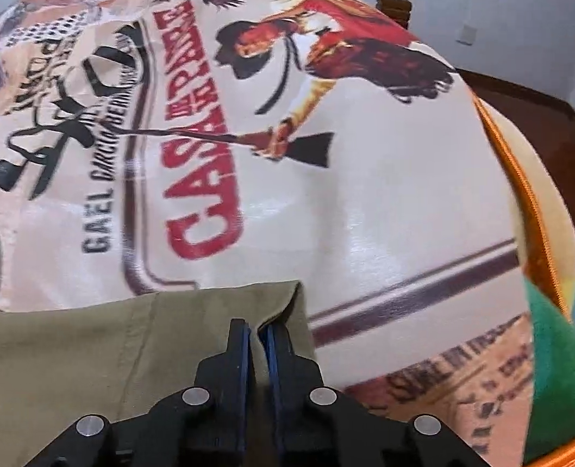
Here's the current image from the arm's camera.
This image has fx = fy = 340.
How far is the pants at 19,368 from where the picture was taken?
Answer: Approx. 9.0 cm.
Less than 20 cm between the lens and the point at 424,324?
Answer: Yes.
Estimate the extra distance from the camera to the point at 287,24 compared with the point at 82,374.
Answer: Approx. 10.1 cm.
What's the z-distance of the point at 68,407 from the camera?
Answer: Approx. 8.7 cm.
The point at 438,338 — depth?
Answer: Approx. 10.7 cm.
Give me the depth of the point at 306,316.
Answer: Approx. 11.4 cm.
